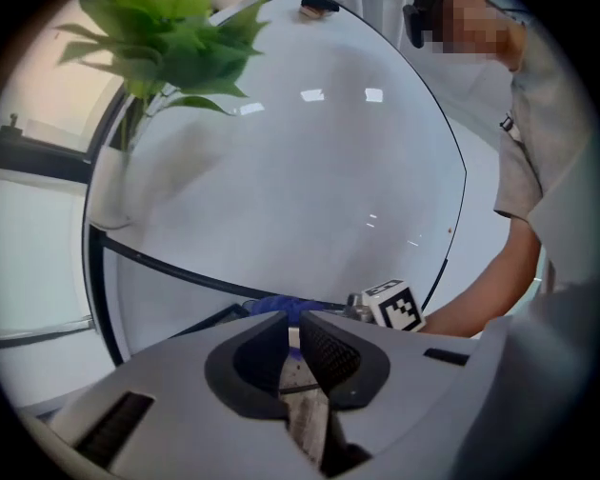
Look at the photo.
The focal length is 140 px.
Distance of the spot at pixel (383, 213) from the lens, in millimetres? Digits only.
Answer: 316
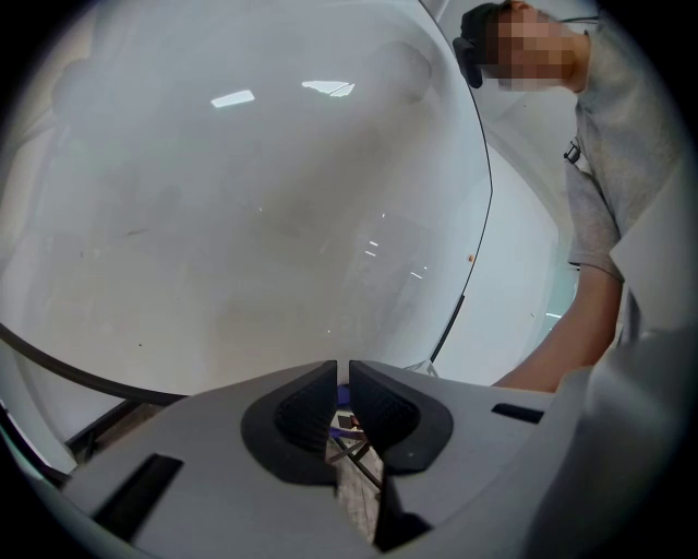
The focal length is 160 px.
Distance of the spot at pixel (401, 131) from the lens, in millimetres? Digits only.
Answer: 159
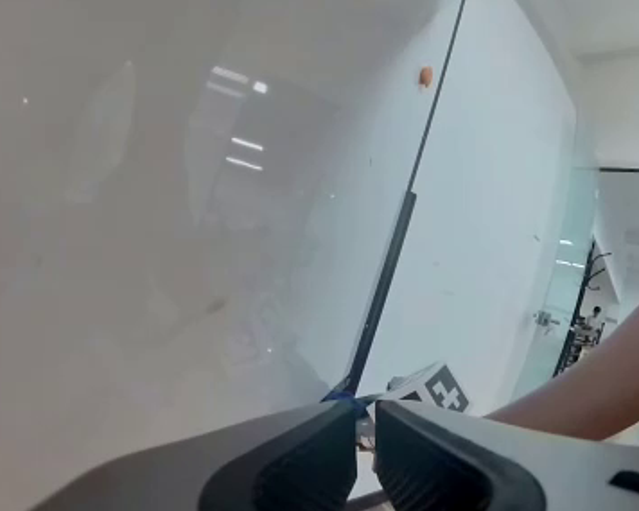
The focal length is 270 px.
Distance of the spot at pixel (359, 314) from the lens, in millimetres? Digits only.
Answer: 394
